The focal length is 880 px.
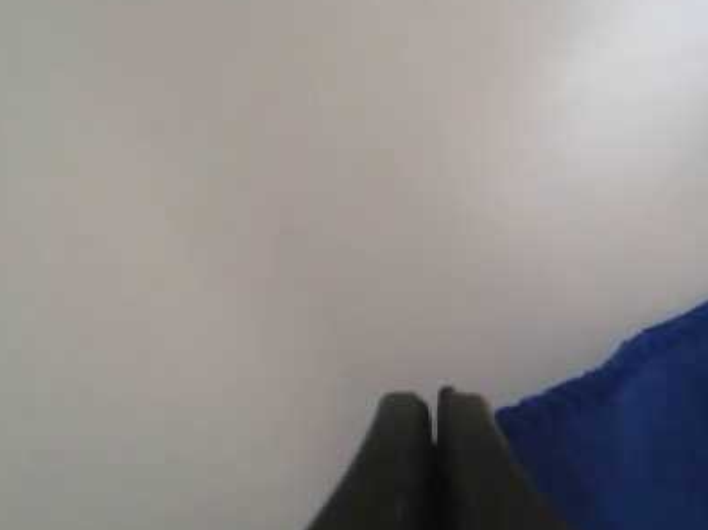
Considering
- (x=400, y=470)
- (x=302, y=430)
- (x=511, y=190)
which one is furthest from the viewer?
(x=511, y=190)

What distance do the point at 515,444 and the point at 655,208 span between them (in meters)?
0.073

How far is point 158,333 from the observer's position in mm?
180

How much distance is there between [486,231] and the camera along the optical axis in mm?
199

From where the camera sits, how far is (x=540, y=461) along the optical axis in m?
0.170

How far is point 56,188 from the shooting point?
194 mm

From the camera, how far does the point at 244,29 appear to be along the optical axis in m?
0.220

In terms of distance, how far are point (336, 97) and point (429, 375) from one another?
73mm

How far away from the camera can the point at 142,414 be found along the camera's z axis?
172mm

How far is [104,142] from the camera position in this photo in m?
0.201

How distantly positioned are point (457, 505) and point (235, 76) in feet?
0.486

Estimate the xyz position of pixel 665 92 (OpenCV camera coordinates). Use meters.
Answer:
(0.081, -0.045, 0.224)

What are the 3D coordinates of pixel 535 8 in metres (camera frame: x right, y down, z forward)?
(0.049, -0.070, 0.233)

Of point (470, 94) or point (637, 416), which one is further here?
point (470, 94)

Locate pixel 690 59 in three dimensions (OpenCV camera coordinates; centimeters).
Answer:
(9.1, -5.5, 23.0)

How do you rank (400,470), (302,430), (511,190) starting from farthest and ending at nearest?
(511,190) > (302,430) > (400,470)

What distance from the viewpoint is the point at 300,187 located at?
19.9 centimetres

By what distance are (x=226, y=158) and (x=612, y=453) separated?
0.342ft

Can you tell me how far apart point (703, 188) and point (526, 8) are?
68 mm

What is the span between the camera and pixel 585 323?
19.1 centimetres

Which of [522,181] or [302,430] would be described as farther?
[522,181]

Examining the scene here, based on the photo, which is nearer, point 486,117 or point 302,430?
point 302,430

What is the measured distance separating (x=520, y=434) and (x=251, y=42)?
11.5 centimetres
